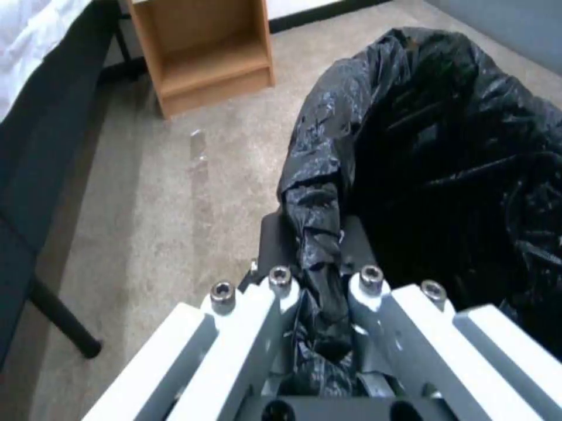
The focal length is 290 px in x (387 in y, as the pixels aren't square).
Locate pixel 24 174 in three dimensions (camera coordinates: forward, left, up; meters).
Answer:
(0.403, 0.362, 0.037)

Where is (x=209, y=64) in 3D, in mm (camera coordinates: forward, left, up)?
(1013, 246, 386)

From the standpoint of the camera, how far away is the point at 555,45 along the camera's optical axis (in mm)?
833

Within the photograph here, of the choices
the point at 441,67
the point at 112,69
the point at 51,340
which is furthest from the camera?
the point at 112,69

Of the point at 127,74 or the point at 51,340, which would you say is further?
the point at 127,74

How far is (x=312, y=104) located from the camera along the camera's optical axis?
12.8 centimetres

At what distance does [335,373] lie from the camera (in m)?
0.085

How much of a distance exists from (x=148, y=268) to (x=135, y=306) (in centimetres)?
7.0

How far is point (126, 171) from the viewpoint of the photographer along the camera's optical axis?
2.695 ft

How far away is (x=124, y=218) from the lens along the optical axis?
71.2 centimetres

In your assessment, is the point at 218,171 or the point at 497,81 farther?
the point at 218,171

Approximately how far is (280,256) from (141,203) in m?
0.725

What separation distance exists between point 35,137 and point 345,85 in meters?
0.516

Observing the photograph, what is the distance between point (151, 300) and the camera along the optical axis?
570mm

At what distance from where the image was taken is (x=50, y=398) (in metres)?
0.482

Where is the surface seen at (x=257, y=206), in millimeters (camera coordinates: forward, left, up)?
(683, 51, 5)

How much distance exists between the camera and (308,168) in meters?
0.109

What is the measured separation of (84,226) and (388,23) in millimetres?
1256

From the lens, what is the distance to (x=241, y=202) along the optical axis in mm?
698

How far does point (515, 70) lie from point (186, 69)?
3.572ft

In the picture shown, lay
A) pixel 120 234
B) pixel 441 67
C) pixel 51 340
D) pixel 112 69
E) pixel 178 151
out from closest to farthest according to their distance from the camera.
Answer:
1. pixel 441 67
2. pixel 51 340
3. pixel 120 234
4. pixel 178 151
5. pixel 112 69

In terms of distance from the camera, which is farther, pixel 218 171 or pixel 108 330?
pixel 218 171

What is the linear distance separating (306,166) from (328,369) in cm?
5.4
